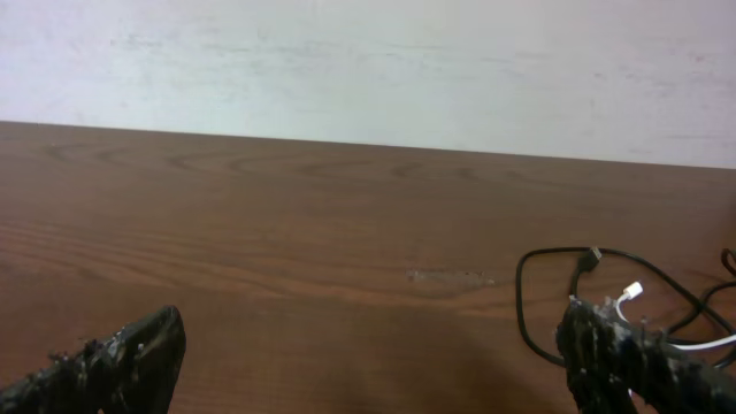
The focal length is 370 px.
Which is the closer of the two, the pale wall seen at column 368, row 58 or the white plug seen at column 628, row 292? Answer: The white plug
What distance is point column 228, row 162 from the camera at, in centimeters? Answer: ~54.7cm
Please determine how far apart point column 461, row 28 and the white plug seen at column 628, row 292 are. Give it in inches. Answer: ~15.3in
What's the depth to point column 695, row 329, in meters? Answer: ~0.312m
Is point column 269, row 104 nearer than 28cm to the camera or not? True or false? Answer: False
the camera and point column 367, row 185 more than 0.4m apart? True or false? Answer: True
